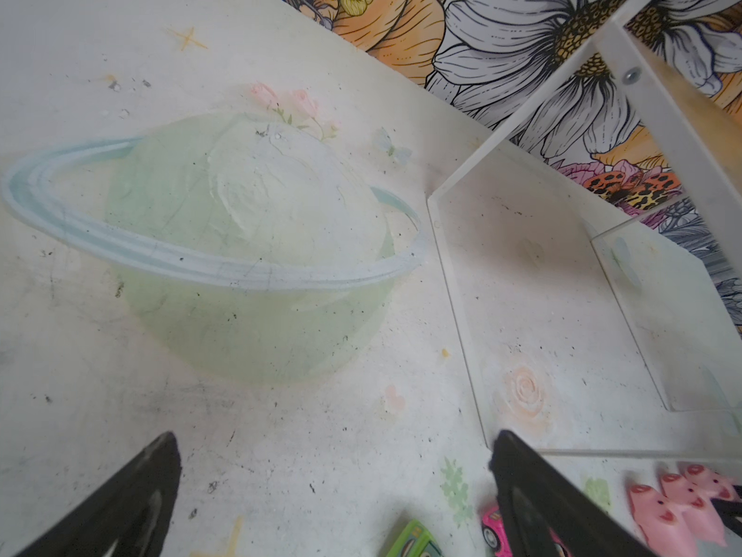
To get the tool pointing straight at the pink pig at x=692, y=502, which way do I go and by how much, in centimetres? Round it. Digits only. Count right and up as positive. [30, -20]
Estimate how much forward motion is left before the fingertips draw level with the pink pig at x=692, y=502. Give it in centimetres. Round it. Digits only. 9
